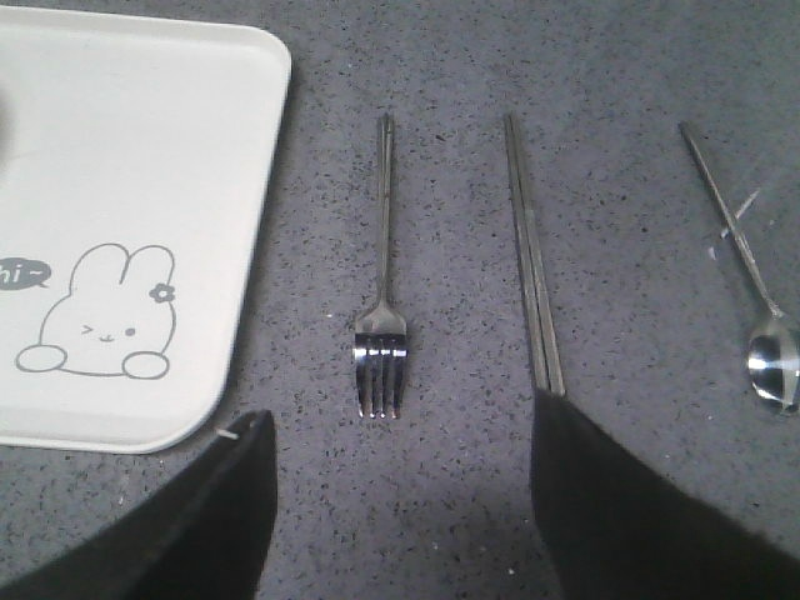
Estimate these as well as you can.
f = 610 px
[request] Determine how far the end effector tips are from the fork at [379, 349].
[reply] approx 6.6 in
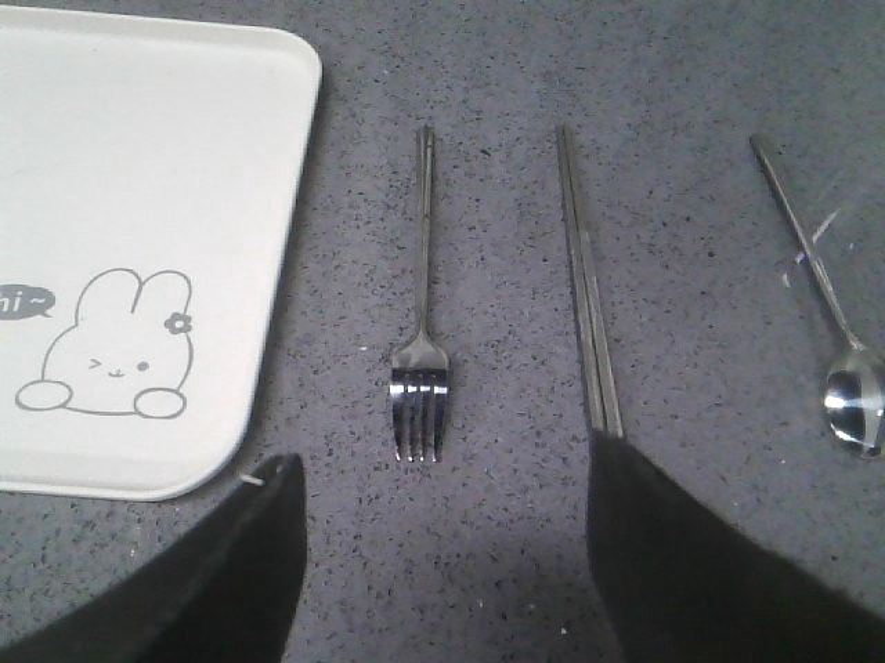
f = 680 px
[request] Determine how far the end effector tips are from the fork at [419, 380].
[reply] approx 6.7 in
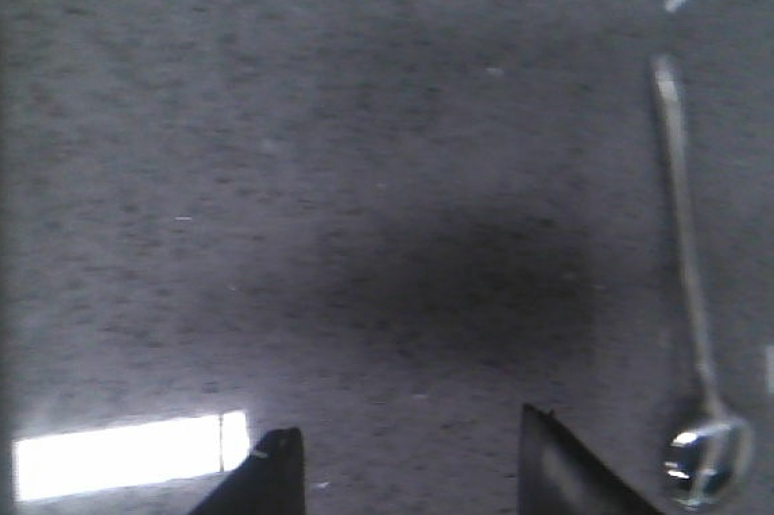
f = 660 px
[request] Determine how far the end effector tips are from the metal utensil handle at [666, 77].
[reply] approx 8.3 in
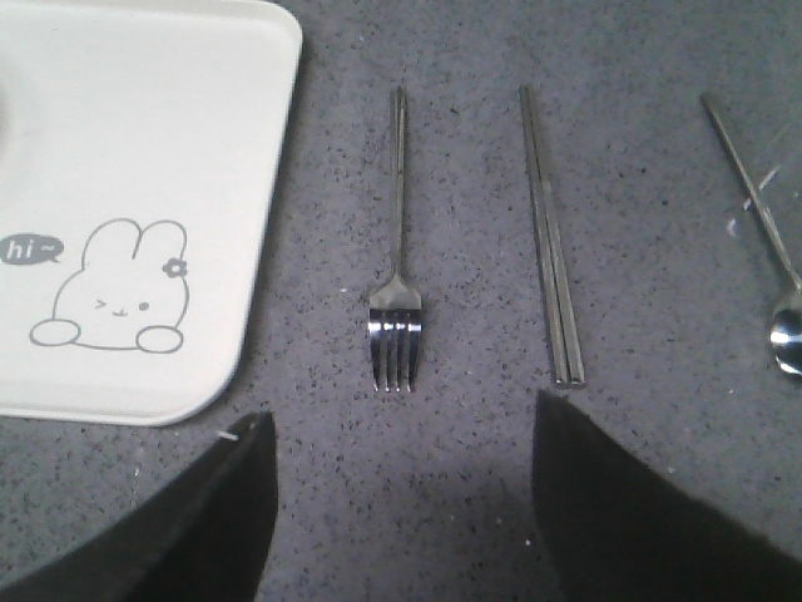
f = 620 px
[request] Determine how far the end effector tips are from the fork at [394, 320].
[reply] approx 6.6 in
